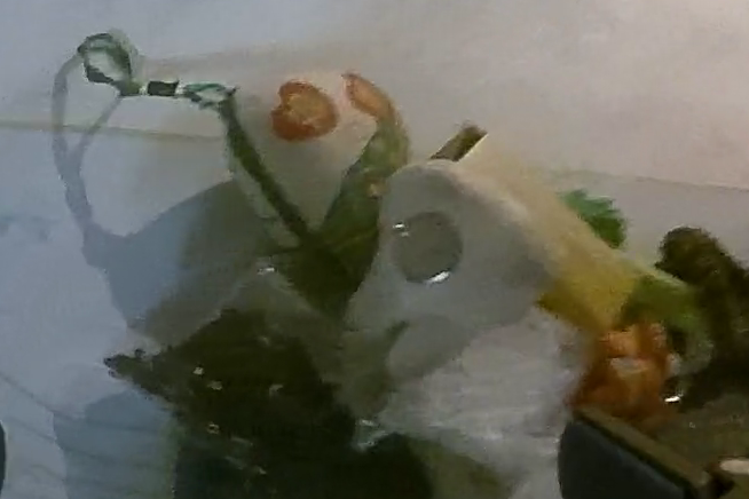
Q1. Sweeping the white roll near x=450, y=244 away from the dark crinkled packet near x=261, y=387 means moving it which way in the image, right or left?
A1. Right

Q2. Suppose a tracker confused the two and placed the dark crinkled packet near x=261, y=387 at the white roll near x=450, y=244's location. In the image, is its error toward the right or left?
A2. Right

Q3. When a scanner sweeps this picture from top to bottom, does it reach the white roll near x=450, y=244 later than the dark crinkled packet near x=261, y=387?
A3. No

